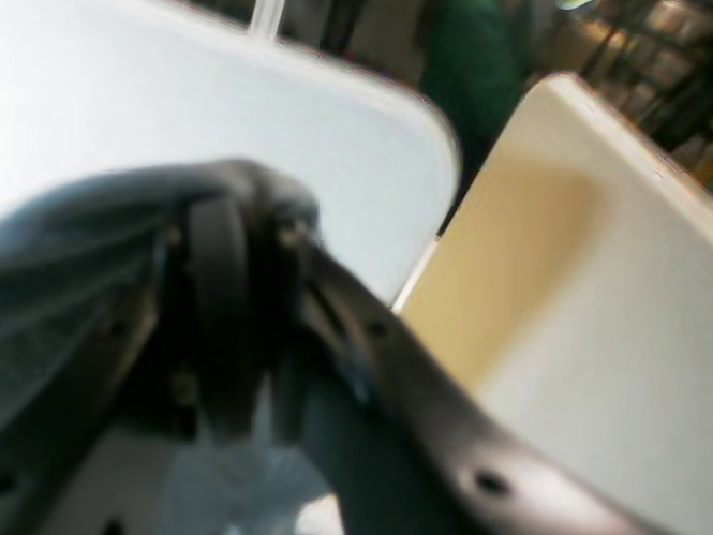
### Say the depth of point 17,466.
Roughly 2 in.

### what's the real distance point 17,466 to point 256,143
Roughly 17 in.

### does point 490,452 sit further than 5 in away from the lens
No.

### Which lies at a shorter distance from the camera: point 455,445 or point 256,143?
Point 455,445.

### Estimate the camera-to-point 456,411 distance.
Roughly 3 in.

